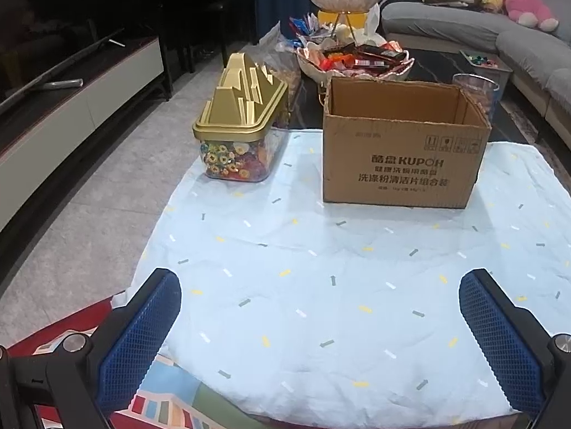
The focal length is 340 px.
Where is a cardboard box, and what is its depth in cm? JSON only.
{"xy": [399, 144], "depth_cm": 45.4}
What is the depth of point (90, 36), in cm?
142.7
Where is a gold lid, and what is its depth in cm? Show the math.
Pixel: (242, 109)
Edge pixels: (214, 92), (271, 123)
Apparent size = √((271 − 214)² + (123 − 92)²) = 65 px
True size ≈ 10.4 cm
Depth = focal length × true size / apparent size = 340 × 10.4 / 65 = 54.4 cm
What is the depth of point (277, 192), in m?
0.551
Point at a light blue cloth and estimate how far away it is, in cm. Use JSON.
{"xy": [319, 314], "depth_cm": 37.4}
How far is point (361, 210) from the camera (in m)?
0.519
